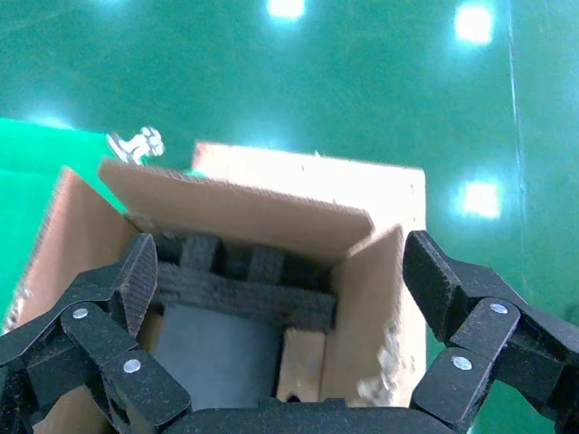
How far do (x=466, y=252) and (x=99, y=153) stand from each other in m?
0.477

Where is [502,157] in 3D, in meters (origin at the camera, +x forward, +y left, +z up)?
(0.542, -0.278, 0.078)

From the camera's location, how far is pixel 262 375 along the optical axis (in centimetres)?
45.0

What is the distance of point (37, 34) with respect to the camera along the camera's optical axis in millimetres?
503

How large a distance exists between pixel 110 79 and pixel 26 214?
20.4 centimetres

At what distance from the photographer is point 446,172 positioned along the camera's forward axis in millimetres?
529

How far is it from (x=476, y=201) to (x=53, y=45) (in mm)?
592

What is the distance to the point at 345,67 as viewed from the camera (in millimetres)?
543

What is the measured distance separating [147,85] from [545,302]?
574 mm

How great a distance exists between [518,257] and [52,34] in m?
0.676

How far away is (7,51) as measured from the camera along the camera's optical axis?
49.4 cm

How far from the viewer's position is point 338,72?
21.28 inches

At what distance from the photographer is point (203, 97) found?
20.13 inches

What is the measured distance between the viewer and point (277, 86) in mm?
526

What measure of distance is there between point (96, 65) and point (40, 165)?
5.99 inches

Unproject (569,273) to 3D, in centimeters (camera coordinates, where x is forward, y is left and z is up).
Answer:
(52.2, -35.0, -7.1)

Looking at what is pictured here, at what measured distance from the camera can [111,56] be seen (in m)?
0.509

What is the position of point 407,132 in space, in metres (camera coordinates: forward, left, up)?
(0.534, -0.154, 0.111)
